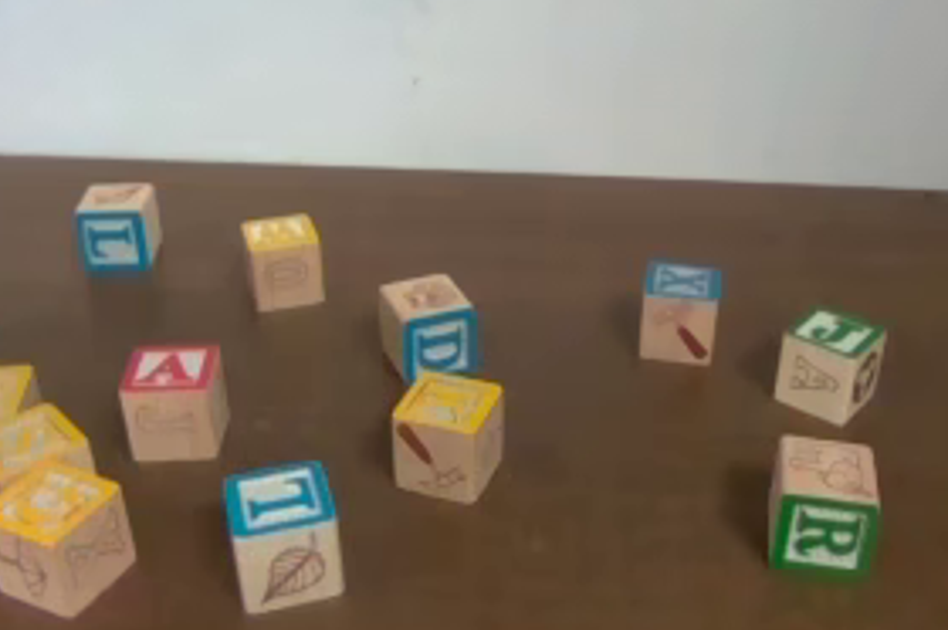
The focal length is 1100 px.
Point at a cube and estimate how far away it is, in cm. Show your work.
Location: (170, 394)
Endpoints: (172, 347), (172, 458)
Span in the image = 458 - 347 = 111 px
Real span ≈ 4.0 cm
Depth = focal length · real span / span in the image = 1100 · 4.0 / 111 = 39.6 cm
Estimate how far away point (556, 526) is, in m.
0.37
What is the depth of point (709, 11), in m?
0.57
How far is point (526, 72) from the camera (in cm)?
59.7
